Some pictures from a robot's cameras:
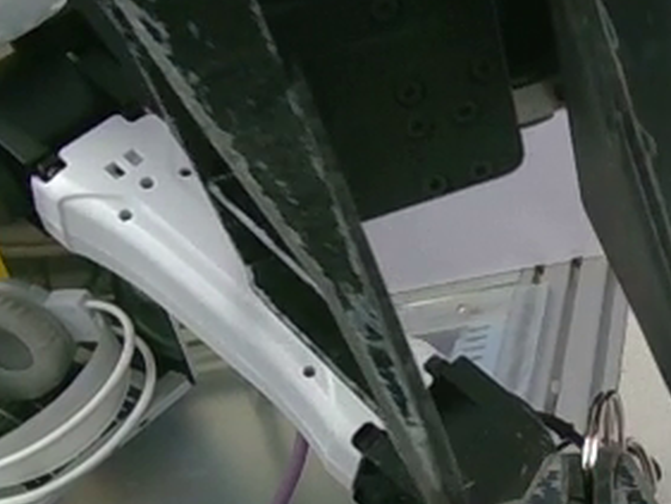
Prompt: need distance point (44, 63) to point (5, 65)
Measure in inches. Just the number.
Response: 0.6

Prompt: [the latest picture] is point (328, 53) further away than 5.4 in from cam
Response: Yes

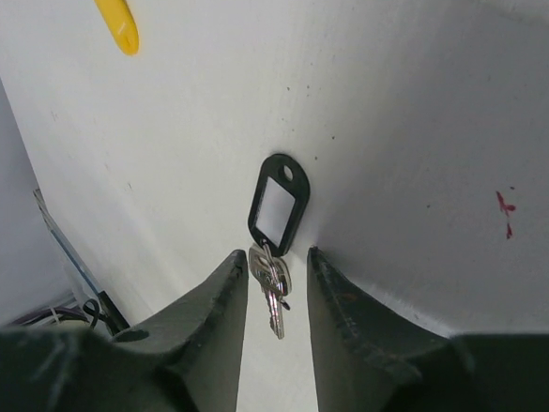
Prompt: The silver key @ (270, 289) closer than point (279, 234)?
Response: No

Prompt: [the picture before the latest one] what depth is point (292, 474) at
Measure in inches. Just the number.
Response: 27.0

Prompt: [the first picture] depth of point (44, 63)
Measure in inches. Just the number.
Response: 20.3

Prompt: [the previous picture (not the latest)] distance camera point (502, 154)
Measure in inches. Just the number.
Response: 8.2

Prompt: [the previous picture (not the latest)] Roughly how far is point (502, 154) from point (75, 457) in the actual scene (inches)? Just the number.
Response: 24.5

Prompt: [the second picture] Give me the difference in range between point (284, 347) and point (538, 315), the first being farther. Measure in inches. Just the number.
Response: 4.3

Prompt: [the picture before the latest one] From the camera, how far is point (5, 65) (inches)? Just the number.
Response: 20.2

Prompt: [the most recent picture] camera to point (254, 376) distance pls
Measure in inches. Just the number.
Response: 10.0

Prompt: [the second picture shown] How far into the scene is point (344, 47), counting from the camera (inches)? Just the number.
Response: 4.2

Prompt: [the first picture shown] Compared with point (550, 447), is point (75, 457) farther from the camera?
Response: Yes

